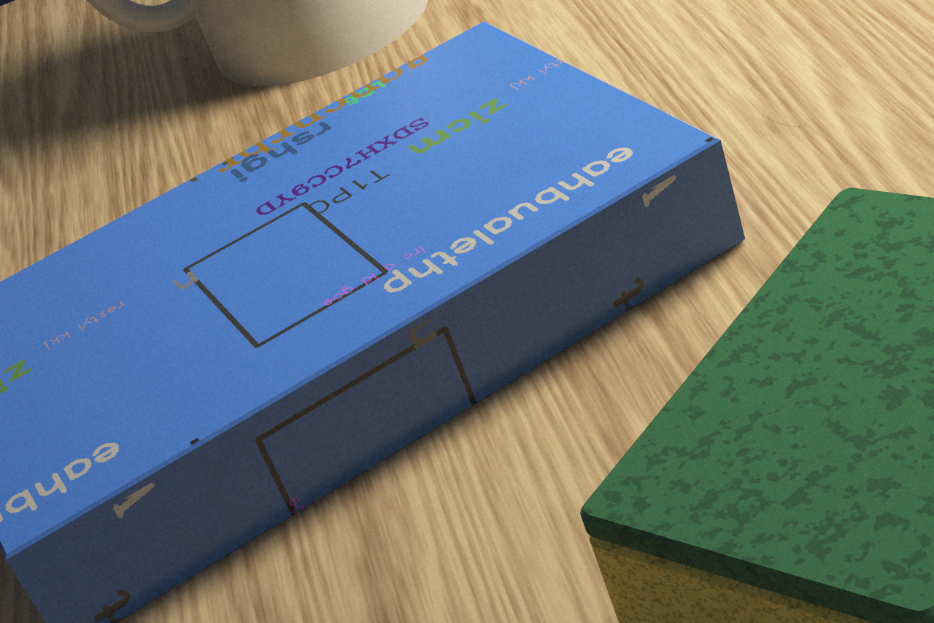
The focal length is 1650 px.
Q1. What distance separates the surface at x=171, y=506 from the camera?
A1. 14.9 in

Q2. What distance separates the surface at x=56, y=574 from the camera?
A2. 14.6 in

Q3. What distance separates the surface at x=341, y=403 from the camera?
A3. 15.3 in

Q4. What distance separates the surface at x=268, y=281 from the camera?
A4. 16.6 in

